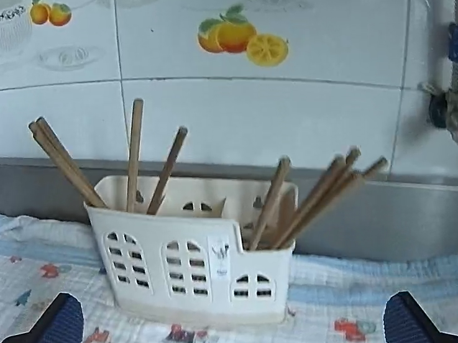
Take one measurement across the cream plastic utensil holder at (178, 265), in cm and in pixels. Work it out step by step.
Real size ≈ 15.6 cm
Opposite edges: (187, 325), (192, 177)
Size in pixels = √((192 - 187)² + (325 - 177)²) = 148 px
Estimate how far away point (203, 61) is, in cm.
41.5
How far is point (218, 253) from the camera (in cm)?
33.4
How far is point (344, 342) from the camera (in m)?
0.361
